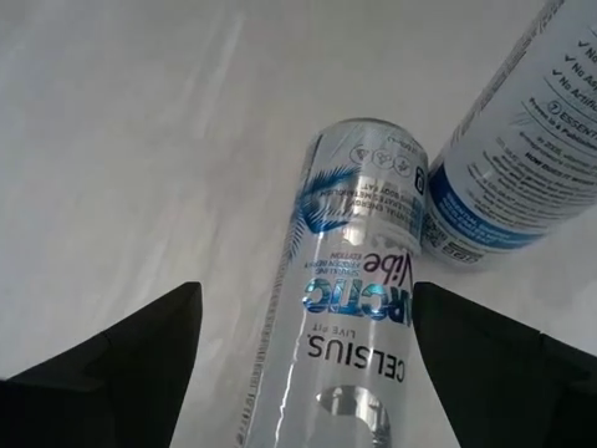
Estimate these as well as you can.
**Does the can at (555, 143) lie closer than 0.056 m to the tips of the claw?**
no

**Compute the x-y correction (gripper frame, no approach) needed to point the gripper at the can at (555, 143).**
right 0.073 m, up 0.039 m

